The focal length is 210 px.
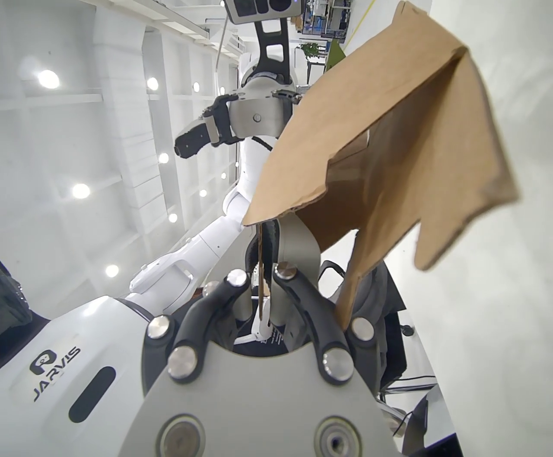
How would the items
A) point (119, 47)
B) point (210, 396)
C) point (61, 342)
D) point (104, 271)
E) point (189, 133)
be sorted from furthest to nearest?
1. point (104, 271)
2. point (119, 47)
3. point (61, 342)
4. point (189, 133)
5. point (210, 396)

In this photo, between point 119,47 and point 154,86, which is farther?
point 154,86

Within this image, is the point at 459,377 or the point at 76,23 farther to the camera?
the point at 76,23

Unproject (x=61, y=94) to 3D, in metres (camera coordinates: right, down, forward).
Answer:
(-3.097, -1.754, 2.658)

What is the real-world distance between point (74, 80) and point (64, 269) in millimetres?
2913

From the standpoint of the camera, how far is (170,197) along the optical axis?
14.955 feet

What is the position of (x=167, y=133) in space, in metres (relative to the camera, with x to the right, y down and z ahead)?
(-2.186, -1.669, 4.107)

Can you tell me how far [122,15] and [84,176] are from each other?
2.647m

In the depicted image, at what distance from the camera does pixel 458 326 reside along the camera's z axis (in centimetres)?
23.0

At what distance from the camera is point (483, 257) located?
21.3 centimetres

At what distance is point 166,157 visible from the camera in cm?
423.9

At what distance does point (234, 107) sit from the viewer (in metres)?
0.195

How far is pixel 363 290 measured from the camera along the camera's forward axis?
51.7 cm

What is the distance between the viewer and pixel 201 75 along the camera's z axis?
14.991 ft

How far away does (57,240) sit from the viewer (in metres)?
2.879

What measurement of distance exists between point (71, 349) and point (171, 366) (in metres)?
0.344

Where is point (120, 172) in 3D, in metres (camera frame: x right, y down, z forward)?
(-2.840, -0.788, 3.650)

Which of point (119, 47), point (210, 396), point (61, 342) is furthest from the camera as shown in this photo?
point (119, 47)

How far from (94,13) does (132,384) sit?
4914mm

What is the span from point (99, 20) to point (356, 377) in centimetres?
478.7

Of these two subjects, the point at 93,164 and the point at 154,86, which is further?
the point at 154,86

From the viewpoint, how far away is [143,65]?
3656mm

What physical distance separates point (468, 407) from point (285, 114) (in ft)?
1.205
